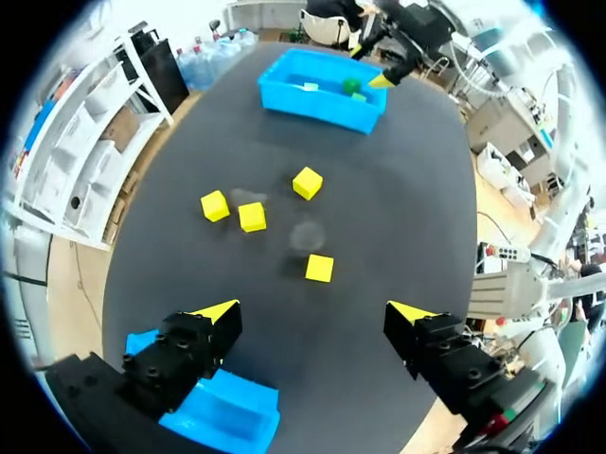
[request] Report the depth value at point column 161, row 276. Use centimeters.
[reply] Around 24 centimeters
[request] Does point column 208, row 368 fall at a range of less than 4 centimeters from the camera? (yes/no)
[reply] No
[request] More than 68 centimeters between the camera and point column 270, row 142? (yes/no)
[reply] No
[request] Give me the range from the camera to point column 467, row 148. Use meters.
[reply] Around 0.38 meters
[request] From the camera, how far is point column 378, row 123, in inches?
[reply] Around 14 inches
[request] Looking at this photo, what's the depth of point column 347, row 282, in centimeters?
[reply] Around 27 centimeters
